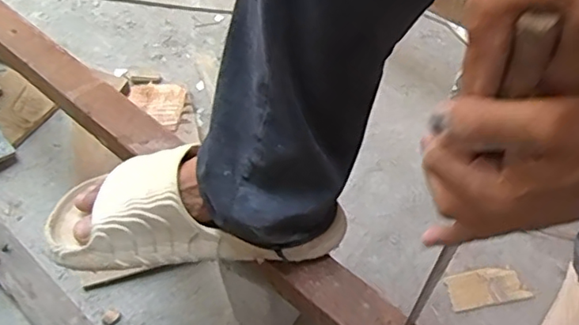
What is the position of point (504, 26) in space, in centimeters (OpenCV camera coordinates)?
(10.8, -6.9, 28.9)

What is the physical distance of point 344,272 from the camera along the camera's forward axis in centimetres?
58.9

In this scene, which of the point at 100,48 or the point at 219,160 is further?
the point at 100,48

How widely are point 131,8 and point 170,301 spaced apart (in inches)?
25.99

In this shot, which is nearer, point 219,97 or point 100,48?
point 219,97

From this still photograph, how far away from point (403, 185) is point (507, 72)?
0.645 meters

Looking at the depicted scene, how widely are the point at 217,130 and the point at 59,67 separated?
0.348m

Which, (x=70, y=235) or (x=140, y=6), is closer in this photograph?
(x=70, y=235)

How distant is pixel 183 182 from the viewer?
1.807 ft

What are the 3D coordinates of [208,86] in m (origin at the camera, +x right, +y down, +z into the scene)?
(-0.150, -0.142, 1.076)

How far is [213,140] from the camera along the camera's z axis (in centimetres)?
52.3

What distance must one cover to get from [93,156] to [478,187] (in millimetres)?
826

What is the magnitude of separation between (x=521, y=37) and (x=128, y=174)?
41.9 centimetres

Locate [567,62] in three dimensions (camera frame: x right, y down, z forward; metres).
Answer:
(0.140, -0.051, 0.288)

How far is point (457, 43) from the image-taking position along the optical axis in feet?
3.797

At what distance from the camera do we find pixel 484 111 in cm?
30.9

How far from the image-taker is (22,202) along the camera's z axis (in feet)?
3.145

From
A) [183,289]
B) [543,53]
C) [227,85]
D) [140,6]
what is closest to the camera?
[543,53]

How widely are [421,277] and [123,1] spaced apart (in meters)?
0.832

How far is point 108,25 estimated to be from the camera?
3.902 feet

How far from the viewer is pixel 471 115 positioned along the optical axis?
31.2 cm

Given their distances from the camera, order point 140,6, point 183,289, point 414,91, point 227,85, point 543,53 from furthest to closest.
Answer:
point 140,6, point 414,91, point 183,289, point 227,85, point 543,53

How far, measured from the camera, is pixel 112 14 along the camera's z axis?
1.204 metres
